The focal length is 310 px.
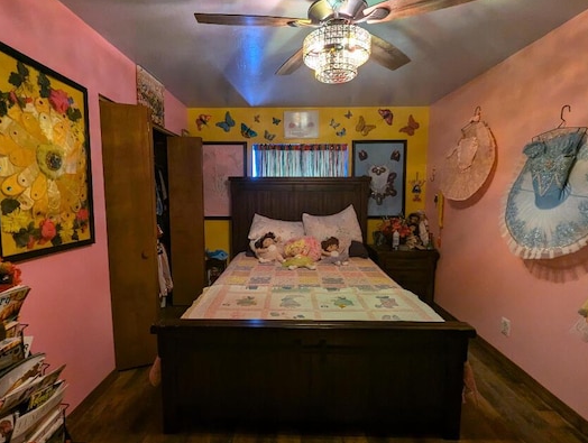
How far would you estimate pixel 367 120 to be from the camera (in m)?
3.57

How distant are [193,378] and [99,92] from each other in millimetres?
1877

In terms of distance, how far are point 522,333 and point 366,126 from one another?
2.45 metres

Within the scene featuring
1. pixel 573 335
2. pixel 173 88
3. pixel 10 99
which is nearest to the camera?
pixel 10 99

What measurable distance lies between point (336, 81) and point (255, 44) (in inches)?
31.8

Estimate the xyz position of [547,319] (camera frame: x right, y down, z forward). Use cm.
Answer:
(159, 62, 201)

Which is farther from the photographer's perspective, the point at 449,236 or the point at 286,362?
the point at 449,236

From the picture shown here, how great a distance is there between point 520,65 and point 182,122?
3.13 metres

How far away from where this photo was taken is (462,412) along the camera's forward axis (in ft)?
6.28

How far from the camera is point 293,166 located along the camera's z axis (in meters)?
3.63

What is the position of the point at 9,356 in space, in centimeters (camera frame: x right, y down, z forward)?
(-88, 41, 91)

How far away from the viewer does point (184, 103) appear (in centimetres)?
340

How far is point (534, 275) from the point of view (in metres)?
2.10

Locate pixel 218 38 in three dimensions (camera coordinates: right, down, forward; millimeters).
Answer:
(-487, -1166, 1918)

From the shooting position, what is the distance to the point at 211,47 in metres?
2.04

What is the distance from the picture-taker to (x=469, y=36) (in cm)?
200

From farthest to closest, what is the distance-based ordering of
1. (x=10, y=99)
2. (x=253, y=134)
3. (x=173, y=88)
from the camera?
(x=253, y=134)
(x=173, y=88)
(x=10, y=99)

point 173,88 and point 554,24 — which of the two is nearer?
point 554,24

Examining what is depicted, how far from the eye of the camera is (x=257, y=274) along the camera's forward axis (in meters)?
2.58

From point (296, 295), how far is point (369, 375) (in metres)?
0.66

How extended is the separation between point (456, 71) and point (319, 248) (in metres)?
1.91

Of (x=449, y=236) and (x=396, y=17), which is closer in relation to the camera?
(x=396, y=17)

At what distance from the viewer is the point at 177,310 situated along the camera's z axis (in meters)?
3.27
